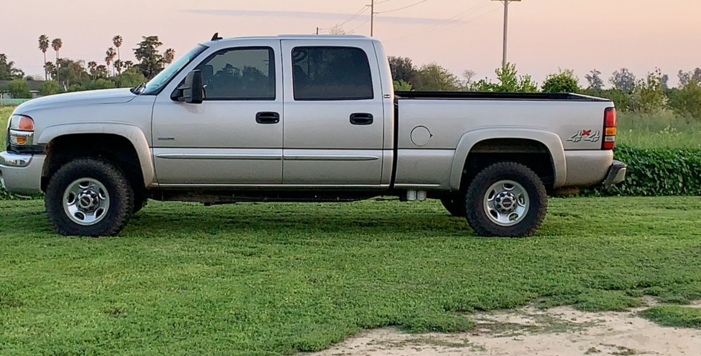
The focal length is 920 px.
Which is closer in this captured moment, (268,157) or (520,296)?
(520,296)

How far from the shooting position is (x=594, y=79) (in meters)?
65.7

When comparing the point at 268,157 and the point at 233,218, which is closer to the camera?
the point at 268,157

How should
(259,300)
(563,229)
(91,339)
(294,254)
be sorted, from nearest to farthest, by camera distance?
(91,339)
(259,300)
(294,254)
(563,229)

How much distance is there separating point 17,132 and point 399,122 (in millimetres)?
3906

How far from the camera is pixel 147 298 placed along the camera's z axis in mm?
6786

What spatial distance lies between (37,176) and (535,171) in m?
5.22

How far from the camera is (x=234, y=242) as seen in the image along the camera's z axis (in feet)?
30.4

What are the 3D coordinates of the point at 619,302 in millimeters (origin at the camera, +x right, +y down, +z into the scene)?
(1977, 919, 6776)

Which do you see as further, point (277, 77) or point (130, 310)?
point (277, 77)

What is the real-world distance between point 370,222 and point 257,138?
211 cm

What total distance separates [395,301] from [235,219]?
4636mm

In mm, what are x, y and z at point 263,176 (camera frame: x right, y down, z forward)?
(-886, -13, 9469)

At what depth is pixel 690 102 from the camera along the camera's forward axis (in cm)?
3676

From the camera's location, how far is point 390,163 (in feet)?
31.0

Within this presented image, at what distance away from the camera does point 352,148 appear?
9412 millimetres

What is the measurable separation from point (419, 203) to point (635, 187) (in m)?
4.18

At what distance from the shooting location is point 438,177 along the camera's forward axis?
31.3ft

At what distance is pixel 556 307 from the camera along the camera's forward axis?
673 centimetres

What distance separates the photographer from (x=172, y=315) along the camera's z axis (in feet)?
20.6

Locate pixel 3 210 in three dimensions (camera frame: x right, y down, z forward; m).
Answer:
(-4.30, 0.41, 11.54)

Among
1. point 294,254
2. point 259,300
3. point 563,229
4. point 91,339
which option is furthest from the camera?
point 563,229

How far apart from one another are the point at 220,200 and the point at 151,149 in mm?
904
